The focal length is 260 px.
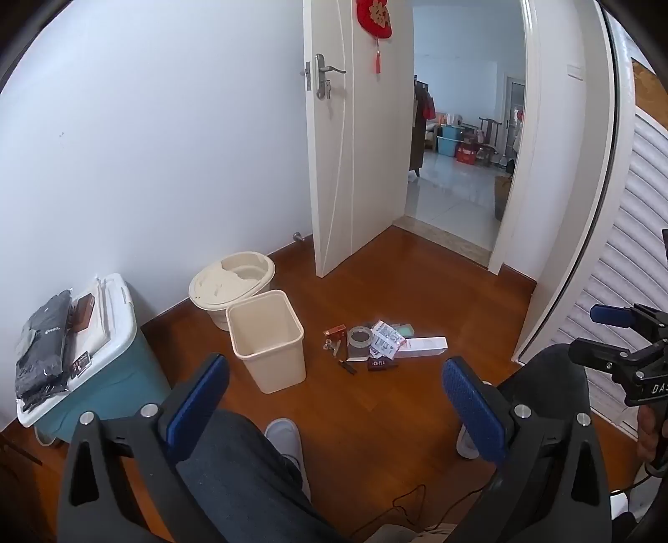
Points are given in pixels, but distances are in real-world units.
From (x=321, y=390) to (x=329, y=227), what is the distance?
28.58 inches

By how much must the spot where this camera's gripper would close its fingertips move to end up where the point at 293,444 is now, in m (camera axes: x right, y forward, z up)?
(-0.112, 0.491, -0.431)

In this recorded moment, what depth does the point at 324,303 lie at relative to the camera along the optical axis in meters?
1.18

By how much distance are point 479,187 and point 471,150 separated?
193.2 cm

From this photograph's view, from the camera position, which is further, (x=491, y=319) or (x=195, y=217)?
(x=491, y=319)

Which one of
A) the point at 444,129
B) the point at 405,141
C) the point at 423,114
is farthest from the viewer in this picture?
the point at 444,129

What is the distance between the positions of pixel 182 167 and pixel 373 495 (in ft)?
4.22

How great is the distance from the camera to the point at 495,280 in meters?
1.29

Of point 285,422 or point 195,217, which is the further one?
point 195,217

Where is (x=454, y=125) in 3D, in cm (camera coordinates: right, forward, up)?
(255.6, 422.2, 329.5)

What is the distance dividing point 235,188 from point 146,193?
1.323 feet

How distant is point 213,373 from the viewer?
0.299ft

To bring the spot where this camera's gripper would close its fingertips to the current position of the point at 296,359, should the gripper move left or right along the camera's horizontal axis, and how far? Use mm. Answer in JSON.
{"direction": "left", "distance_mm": 111}

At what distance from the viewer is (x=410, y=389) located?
815 mm

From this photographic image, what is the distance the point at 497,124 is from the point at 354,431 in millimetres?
5748

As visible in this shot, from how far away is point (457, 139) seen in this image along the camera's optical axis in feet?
13.65

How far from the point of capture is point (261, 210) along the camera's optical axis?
1.19 metres

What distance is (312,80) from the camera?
28.60 inches

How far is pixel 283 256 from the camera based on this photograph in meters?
1.42

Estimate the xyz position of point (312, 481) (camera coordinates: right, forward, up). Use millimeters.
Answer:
(-61, 574, -577)

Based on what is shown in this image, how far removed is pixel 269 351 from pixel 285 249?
83.8cm

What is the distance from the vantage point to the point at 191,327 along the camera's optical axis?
1038mm

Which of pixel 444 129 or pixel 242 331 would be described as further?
pixel 444 129

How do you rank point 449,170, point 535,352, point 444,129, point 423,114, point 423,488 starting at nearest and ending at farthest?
point 423,488, point 535,352, point 423,114, point 449,170, point 444,129

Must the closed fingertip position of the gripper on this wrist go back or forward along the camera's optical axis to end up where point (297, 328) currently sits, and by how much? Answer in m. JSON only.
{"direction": "forward", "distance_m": 0.620}

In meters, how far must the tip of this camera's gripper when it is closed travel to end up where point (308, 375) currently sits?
0.81

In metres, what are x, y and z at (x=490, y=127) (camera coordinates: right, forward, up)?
(3.226, 3.811, 3.166)
